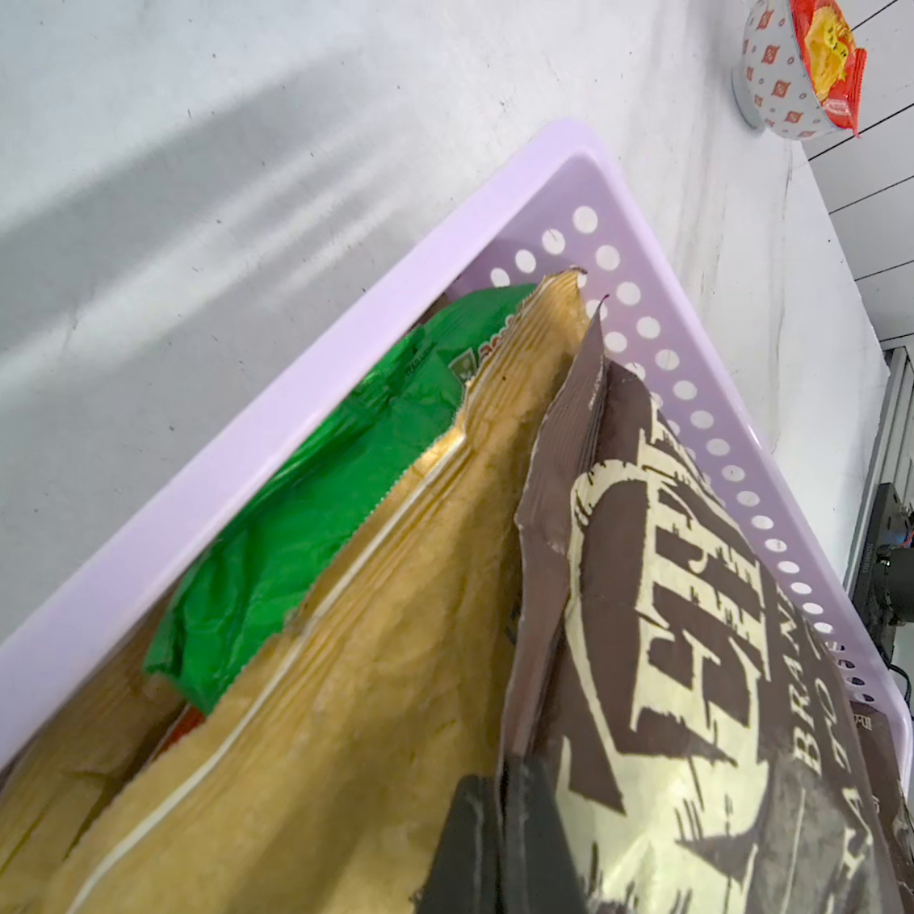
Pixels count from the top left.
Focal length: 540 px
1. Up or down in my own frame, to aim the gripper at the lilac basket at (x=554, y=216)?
up
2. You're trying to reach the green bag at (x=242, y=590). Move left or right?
left
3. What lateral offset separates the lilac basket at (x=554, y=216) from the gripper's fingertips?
right by 2.9 cm
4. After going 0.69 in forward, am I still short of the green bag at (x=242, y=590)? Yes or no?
yes
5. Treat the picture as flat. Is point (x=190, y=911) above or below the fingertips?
below
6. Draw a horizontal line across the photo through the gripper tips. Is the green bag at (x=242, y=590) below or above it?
above
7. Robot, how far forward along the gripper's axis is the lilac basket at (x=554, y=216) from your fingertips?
14.9 cm
